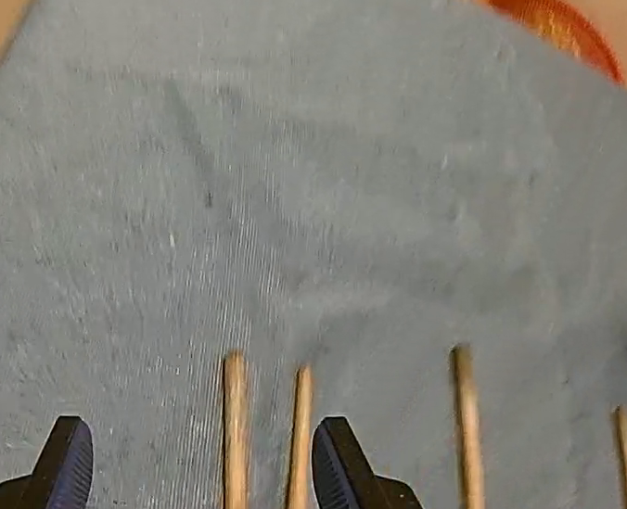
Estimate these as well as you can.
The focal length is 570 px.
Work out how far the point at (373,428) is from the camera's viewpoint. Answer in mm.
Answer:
216 mm
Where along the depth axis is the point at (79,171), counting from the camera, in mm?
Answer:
220 mm
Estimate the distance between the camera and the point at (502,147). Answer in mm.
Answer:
352 mm
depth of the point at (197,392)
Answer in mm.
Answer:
195 mm
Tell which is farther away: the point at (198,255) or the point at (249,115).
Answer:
the point at (249,115)
